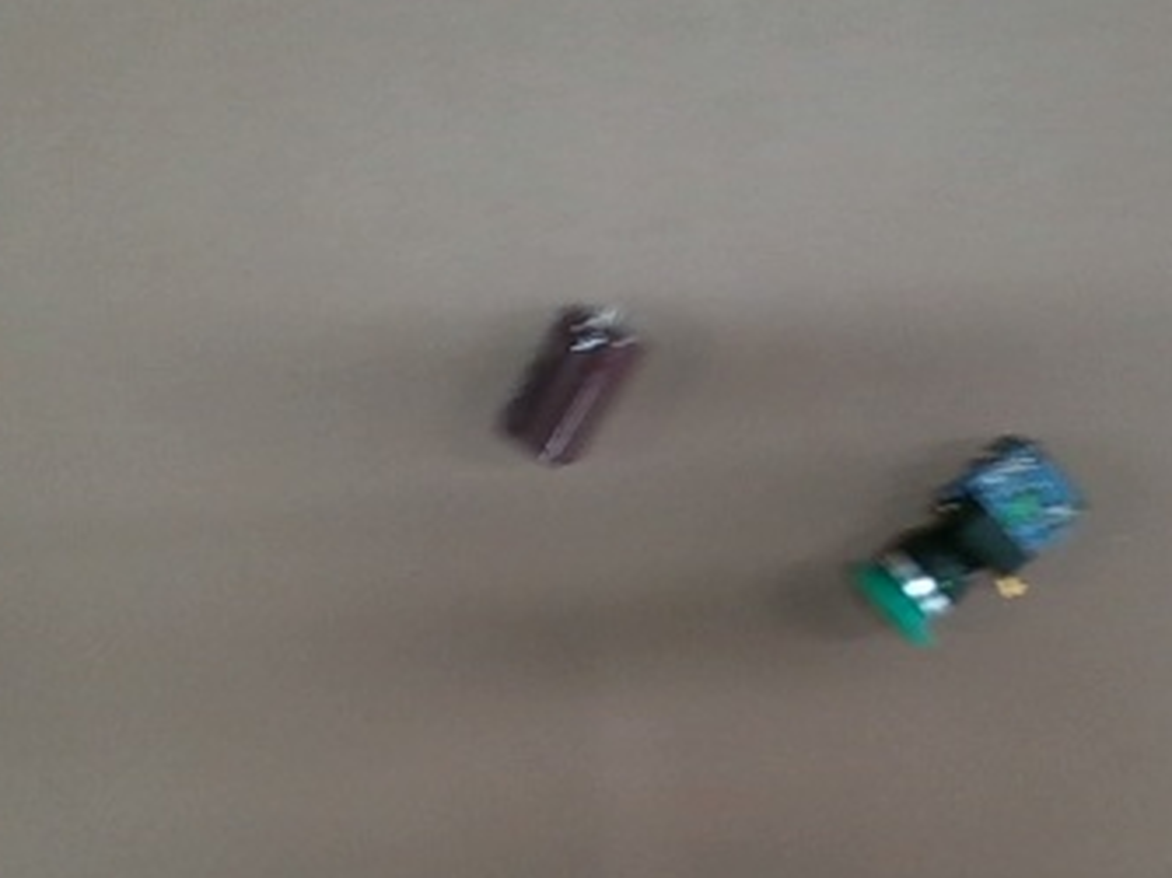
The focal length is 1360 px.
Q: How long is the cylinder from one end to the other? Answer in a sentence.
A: Judging from the image, the cylinder is about 56 mm long.
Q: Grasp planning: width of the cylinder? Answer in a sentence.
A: The physical width of the cylinder comes out to 31 mm.
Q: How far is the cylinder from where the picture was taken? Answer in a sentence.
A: The cylinder lies at roughly 464 mm from the camera.
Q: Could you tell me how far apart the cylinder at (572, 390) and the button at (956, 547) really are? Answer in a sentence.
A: In the real scene, the cylinder and the button are separated by 146 mm, point to point.
